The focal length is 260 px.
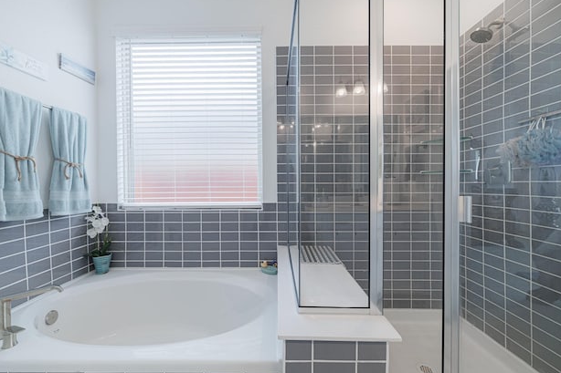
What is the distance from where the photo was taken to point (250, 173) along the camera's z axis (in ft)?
6.56

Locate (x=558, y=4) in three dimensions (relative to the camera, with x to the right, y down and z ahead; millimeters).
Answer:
(1001, -658, 950)

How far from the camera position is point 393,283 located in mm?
1208

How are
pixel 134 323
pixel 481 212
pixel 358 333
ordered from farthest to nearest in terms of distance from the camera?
pixel 134 323 → pixel 481 212 → pixel 358 333

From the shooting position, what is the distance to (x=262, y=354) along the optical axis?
3.30 ft

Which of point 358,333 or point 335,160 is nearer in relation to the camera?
point 358,333

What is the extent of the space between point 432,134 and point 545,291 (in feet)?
2.43

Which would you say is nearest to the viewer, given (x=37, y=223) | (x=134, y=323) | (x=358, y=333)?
(x=358, y=333)

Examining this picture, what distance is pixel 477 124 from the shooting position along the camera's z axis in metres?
1.05

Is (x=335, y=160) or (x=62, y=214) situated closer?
(x=335, y=160)

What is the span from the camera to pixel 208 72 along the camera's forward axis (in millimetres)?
1976

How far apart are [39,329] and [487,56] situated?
2.49m

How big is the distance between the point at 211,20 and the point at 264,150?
105 centimetres

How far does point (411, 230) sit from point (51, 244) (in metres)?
2.08

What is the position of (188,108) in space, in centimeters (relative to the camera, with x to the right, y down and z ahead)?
(-71, -60, 198)

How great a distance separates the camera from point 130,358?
967 millimetres

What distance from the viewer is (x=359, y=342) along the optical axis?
34.7 inches

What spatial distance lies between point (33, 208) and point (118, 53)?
4.32 feet

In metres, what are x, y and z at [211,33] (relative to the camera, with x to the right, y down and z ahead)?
(-0.52, -1.16, 1.95)

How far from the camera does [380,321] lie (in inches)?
37.2

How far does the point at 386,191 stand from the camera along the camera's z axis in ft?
3.33

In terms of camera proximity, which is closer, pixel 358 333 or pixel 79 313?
pixel 358 333

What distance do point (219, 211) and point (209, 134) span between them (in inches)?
23.5
